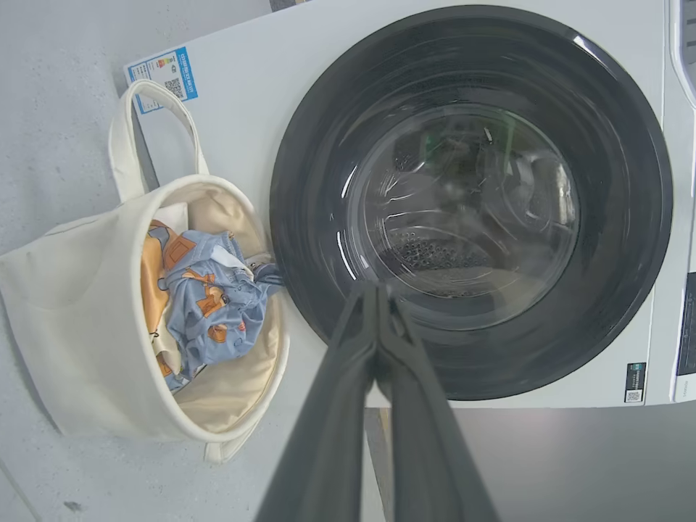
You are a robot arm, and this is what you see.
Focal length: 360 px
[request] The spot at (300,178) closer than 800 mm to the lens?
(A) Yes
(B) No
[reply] (A) Yes
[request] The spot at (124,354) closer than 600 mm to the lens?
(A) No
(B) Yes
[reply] (B) Yes
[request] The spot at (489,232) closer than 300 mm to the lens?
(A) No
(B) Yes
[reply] (A) No
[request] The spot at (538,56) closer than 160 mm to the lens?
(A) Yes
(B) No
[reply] (B) No
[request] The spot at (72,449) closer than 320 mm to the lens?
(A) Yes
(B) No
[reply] (B) No
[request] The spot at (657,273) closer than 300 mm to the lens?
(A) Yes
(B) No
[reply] (B) No
